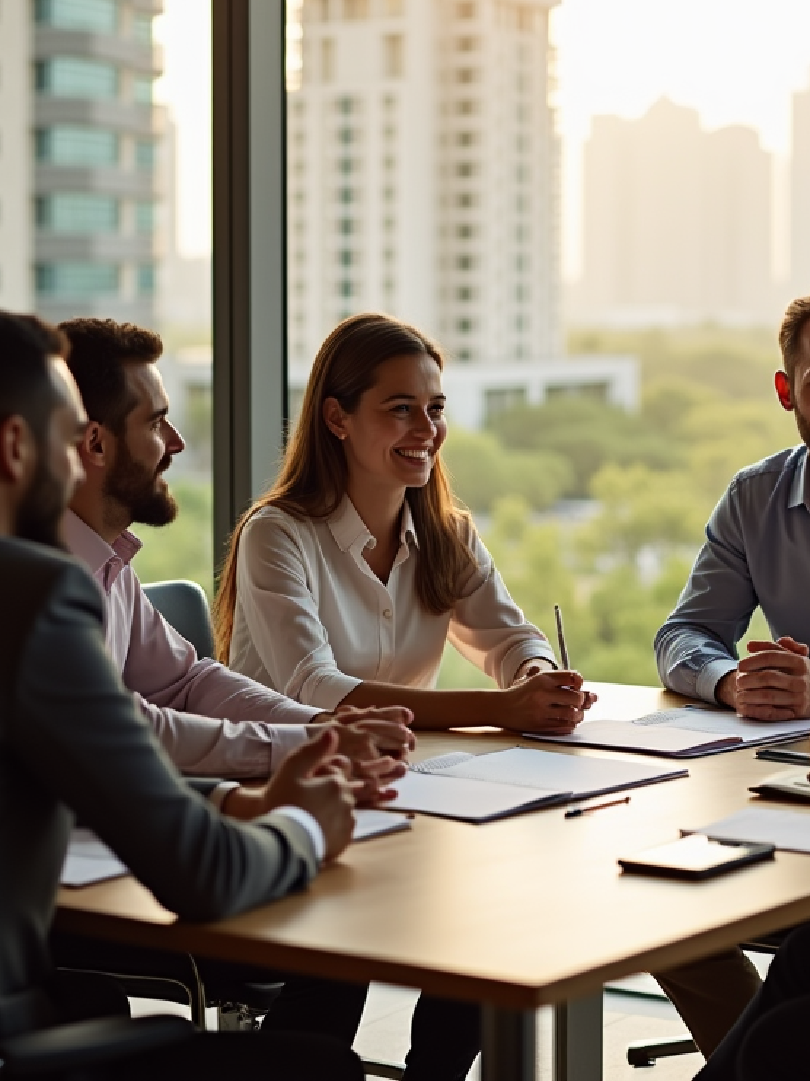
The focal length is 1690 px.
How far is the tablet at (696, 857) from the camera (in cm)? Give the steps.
Endpoints: (620, 858), (770, 858)
True size ≈ 16.8 cm
Apparent size = 770 − 620 = 150 px
Distance = focal length × true size ÷ apparent size = 1690 × 16.8 ÷ 150 = 189.3 cm
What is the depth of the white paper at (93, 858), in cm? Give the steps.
Endpoints: (61, 873), (128, 873)
True size ≈ 7.6 cm
Apparent size = 128 − 61 = 67 px
Distance = focal length × true size ÷ apparent size = 1690 × 7.6 ÷ 67 = 191.7 cm
